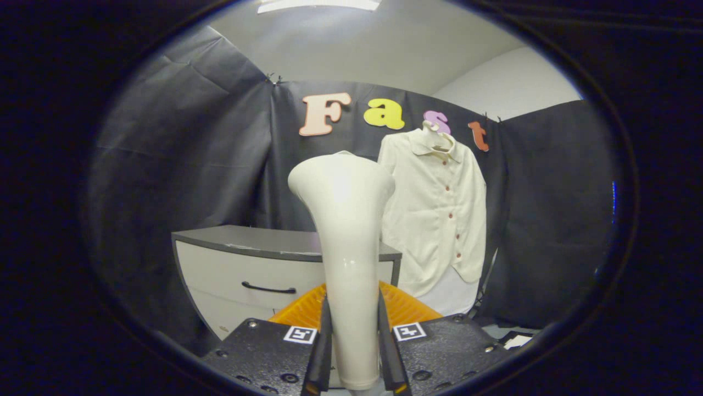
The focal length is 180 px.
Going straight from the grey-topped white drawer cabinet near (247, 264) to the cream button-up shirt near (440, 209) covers 53 cm.
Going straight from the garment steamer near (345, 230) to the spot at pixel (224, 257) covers 31 cm.
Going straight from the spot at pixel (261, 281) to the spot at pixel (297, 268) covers 9 cm.
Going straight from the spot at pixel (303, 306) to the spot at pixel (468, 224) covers 59 cm.
